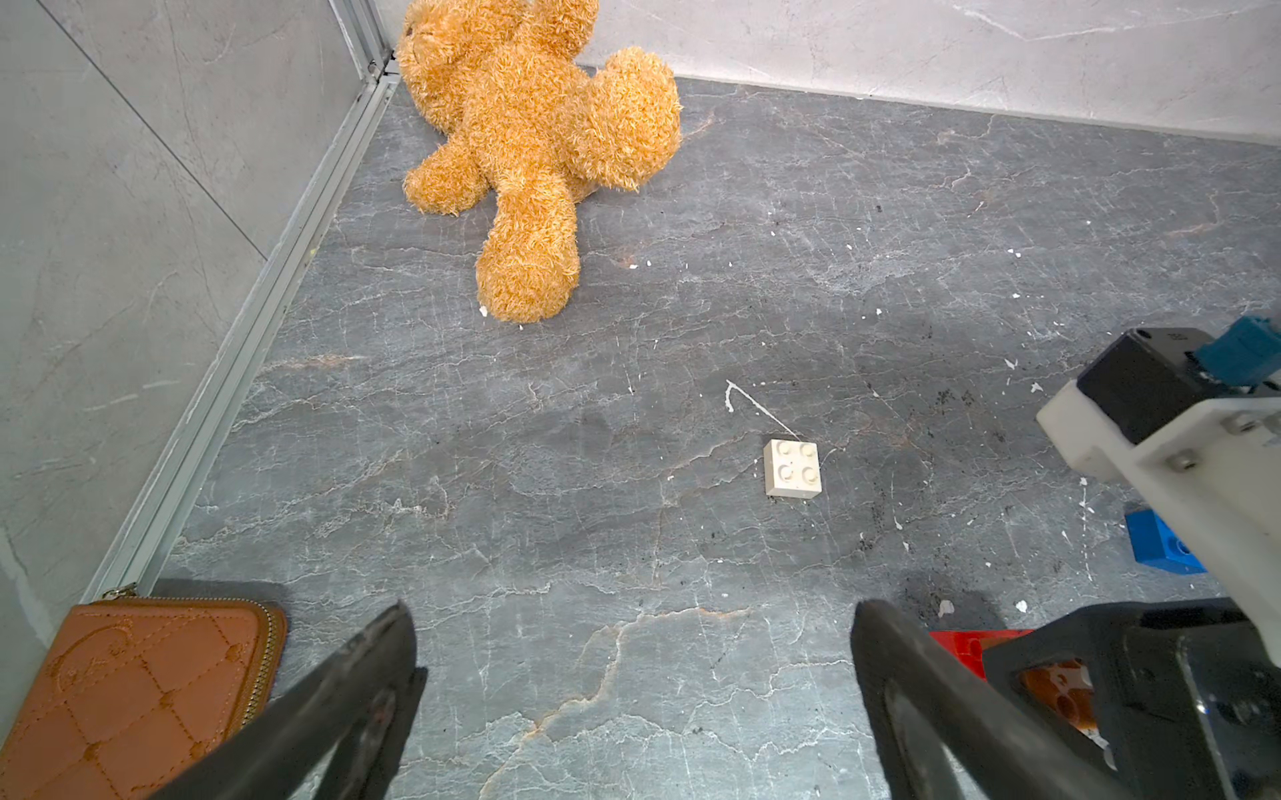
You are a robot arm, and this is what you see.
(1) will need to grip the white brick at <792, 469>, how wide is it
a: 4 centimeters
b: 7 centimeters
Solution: a: 4 centimeters
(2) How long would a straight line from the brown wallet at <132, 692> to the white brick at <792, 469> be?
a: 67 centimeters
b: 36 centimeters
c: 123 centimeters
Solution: b: 36 centimeters
